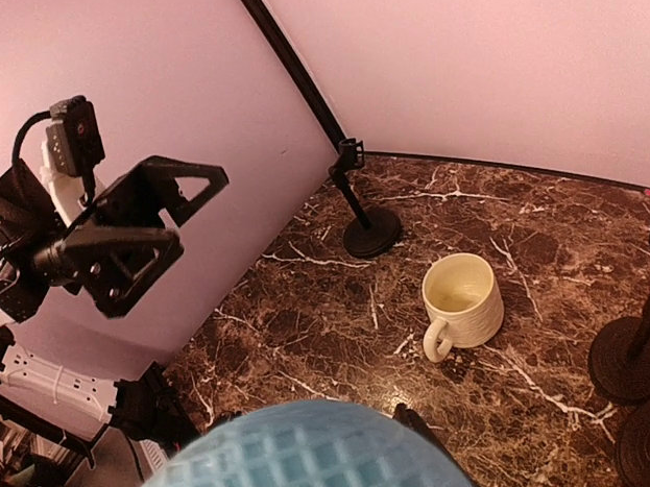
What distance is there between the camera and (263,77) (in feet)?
2.490

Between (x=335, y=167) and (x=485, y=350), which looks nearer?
(x=485, y=350)

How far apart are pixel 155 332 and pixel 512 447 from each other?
70.0 cm

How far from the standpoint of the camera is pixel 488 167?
0.630 m

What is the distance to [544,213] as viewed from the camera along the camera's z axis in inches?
19.69

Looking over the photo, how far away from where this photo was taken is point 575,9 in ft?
1.068

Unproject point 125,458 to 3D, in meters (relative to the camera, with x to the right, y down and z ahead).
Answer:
(-0.402, 0.437, 0.557)

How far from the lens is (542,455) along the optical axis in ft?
0.964

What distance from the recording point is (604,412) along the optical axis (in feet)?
0.929

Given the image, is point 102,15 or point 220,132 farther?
point 220,132

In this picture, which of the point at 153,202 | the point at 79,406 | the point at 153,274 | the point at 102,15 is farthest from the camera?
the point at 102,15

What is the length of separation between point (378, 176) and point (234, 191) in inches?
12.67

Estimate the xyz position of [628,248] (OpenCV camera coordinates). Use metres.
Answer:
(0.431, 0.006, 0.381)

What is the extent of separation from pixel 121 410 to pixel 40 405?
0.335 metres

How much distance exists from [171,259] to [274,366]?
412mm

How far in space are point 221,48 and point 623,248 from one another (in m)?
0.828

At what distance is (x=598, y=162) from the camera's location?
475mm

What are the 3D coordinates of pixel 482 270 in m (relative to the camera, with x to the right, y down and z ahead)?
(0.196, 0.033, 0.416)

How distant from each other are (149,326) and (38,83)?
545 mm

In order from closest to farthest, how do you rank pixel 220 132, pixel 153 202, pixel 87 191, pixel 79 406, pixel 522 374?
pixel 87 191, pixel 153 202, pixel 522 374, pixel 79 406, pixel 220 132

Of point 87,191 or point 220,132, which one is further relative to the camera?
point 220,132

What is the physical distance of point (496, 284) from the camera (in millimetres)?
390

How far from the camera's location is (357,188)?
0.790m
